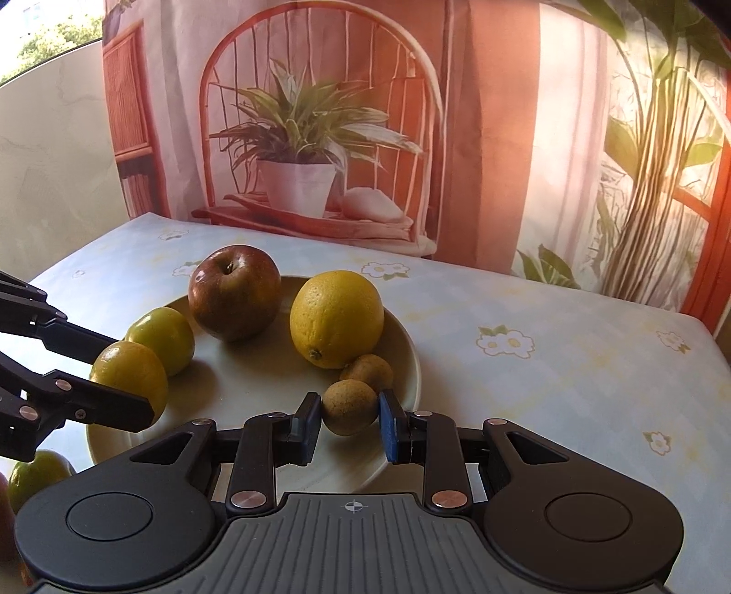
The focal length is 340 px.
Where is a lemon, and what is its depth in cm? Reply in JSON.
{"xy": [125, 366], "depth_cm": 13.9}
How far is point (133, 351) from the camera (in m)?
0.148
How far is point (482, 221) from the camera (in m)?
0.411
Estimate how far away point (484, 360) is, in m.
0.216
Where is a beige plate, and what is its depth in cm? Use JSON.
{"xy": [229, 384], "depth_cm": 19.8}
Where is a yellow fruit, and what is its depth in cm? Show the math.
Position in the image: (336, 316)
Edges: (336, 271), (336, 368)
Apparent size = 368 - 271 = 97 px
Physical size ~ 5.5 cm
Distance = focal length * physical size / apparent size = 340 * 5.5 / 97 = 19.3 cm
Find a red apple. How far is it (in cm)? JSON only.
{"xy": [234, 289], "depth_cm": 19.8}
